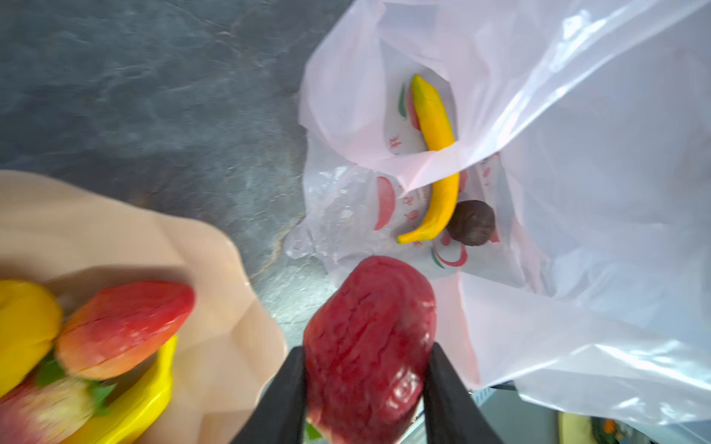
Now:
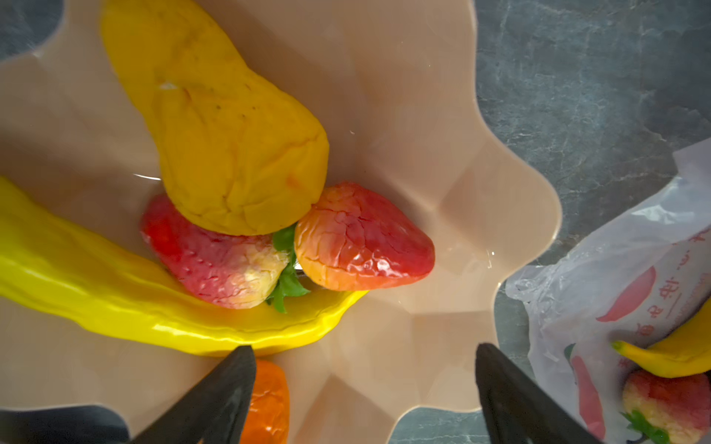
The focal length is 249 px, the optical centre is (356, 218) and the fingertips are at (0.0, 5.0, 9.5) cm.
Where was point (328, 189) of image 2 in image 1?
[67, 317]
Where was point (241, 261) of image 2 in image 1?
[25, 412]
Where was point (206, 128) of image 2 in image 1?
out of view
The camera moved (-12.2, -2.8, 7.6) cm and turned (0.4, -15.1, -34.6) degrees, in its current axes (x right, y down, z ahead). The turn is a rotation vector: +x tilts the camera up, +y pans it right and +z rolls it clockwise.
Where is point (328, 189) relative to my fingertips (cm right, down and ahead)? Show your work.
Same point in image 1: (67, 317)
Lens distortion: small
With the camera's turn undone = (67, 317) rotated by (-0.4, 15.1, 34.6) degrees = (181, 171)
Disparity in x = 181 - 328 = -147 px
Pixels from centre = 181 - 356 = -175 px
Depth = (focal length * move right - pixels from centre * move ahead) / disparity = (249 * (-12.2) - (-175) * 7.6) / (-147) = (-3037.8 - (-1330)) / (-147) = -1707.8 / (-147) = 11.6 cm
Right of the camera = (x - centre x) * depth / focal length = (328 - 356) * 11.6 / 249 = -1.3 cm
Down from the camera = (y - centre y) * depth / focal length = (189 - 218) * 11.6 / 249 = -1.4 cm
From the fingertips = (right, down, depth) - fingertips = (-1.3, -1.4, 11.6) - (0.0, 5.0, 9.5) = (-1.3, -6.4, 2.1) cm
Would closing now pinch that exact spot? no
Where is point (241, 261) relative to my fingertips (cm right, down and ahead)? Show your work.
Same point in image 1: (25, 412)
Lens distortion: small
With the camera's turn undone = (25, 412) rotated by (-0.4, 15.1, 34.6) degrees = (126, 214)
Disparity in x = 126 - 241 = -115 px
Pixels from centre = 126 - 356 = -230 px
Depth = (focal length * move right - pixels from centre * move ahead) / disparity = (249 * (-12.2) - (-230) * 7.6) / (-115) = (-3037.8 - (-1748)) / (-115) = -1289.8 / (-115) = 11.2 cm
Right of the camera = (x - centre x) * depth / focal length = (241 - 356) * 11.2 / 249 = -5.2 cm
Down from the camera = (y - centre y) * depth / focal length = (261 - 218) * 11.2 / 249 = 1.9 cm
From the fingertips = (right, down, depth) - fingertips = (-5.2, 1.9, 11.2) - (0.0, 5.0, 9.5) = (-5.2, -3.1, 1.7) cm
Would closing now pinch that exact spot? no
